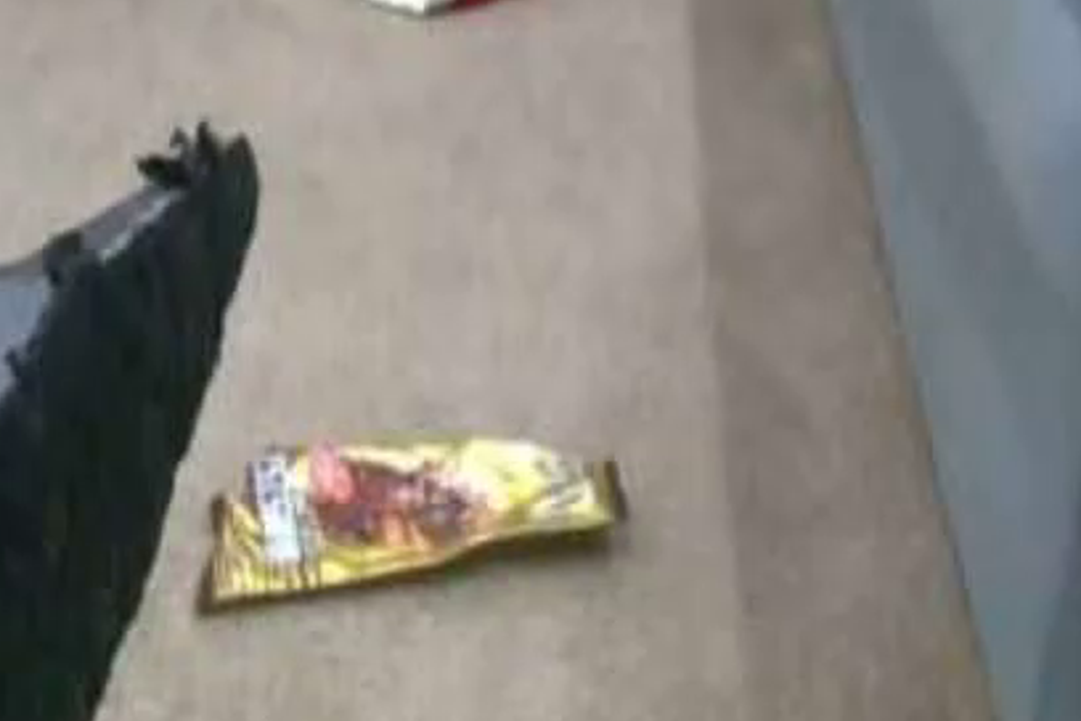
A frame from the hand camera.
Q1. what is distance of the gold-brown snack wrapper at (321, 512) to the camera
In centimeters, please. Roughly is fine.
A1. 64cm

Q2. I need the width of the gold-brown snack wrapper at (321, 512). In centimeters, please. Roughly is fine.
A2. 6cm

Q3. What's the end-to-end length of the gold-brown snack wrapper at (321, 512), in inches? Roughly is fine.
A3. 8in

